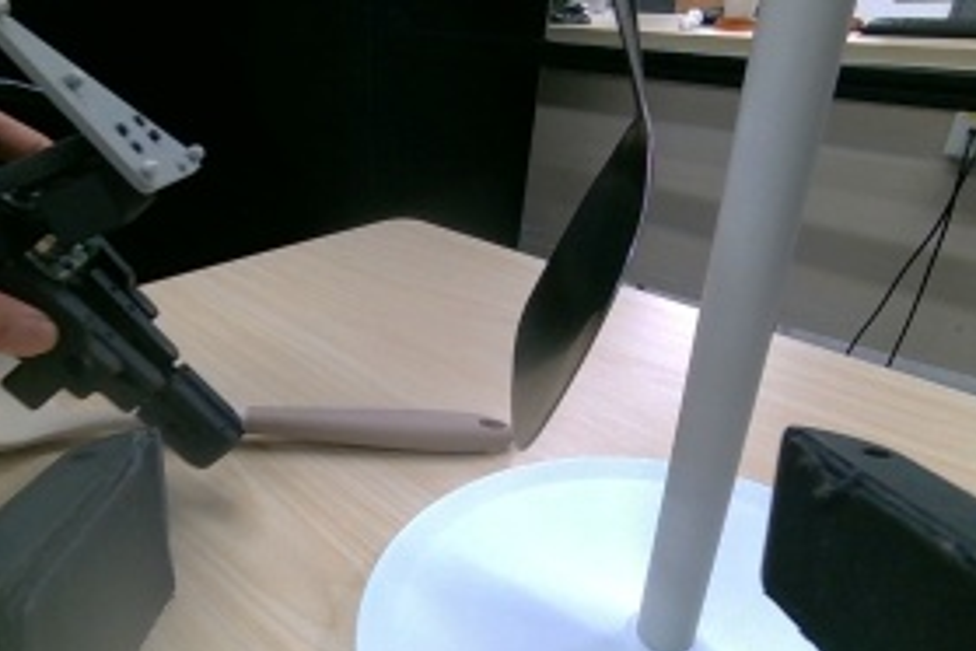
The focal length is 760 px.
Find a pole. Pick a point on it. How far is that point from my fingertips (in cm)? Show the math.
Where the fingertips would meet: at (460, 476), depth ≈ 11.2 cm
Pole: at (729, 316), depth ≈ 18.5 cm
Forward = object depth - fingertip depth = 18.5 - 11.2 = 7.3 cm
Right of the fingertips ≈ 7.2 cm
Down from the fingertips ≈ -3.4 cm
Total distance = √(forward² + right² + down²) = √(7.3² + 7.2² + (-3.4)²) = 10.8 cm
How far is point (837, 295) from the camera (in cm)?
133.5
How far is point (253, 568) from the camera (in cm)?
29.6
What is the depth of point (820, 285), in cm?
135.2
